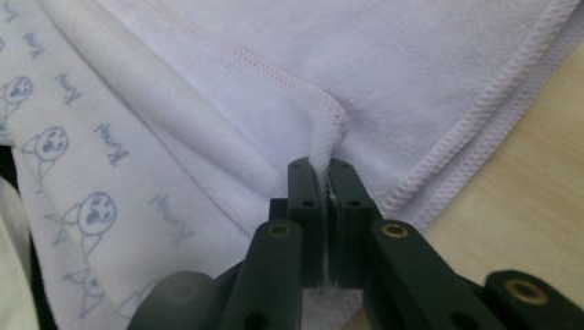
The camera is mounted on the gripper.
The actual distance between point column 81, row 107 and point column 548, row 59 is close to 21 centimetres.
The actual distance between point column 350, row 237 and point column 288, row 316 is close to 3 centimetres.
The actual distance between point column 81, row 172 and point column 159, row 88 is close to 5 centimetres.
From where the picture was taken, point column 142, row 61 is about 16 centimetres away.
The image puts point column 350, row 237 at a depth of 8 centimetres.
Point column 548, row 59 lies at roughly 11 centimetres from the camera.
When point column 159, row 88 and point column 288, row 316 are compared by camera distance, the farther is point column 159, row 88.
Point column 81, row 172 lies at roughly 14 centimetres from the camera.
